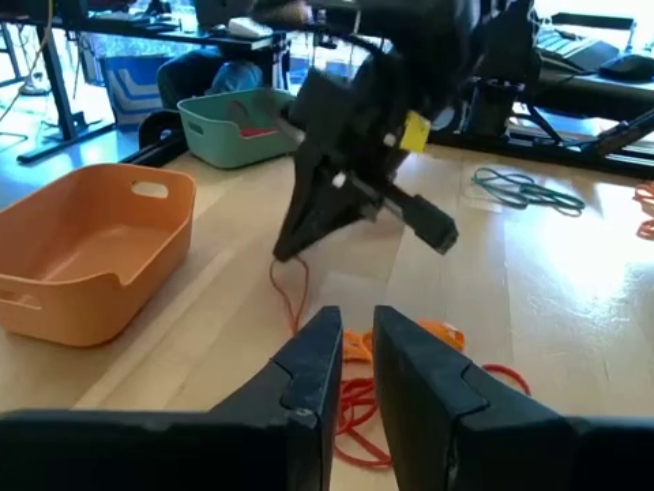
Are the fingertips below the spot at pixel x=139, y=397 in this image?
No.
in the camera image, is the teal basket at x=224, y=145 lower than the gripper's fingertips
No.
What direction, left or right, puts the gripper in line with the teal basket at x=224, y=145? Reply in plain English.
To line up with the teal basket at x=224, y=145, the gripper must shift left.
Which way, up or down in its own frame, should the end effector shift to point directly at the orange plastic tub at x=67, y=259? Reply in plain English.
In gripper coordinates, pointing straight at the orange plastic tub at x=67, y=259 requires the gripper to move down.
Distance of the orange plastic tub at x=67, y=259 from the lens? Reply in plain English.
As far as I can tell, the orange plastic tub at x=67, y=259 is 336 mm from the camera.
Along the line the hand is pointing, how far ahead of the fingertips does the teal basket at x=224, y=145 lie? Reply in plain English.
In the pointing direction, the distance still to close between the jaws and the teal basket at x=224, y=145 is 406 mm.
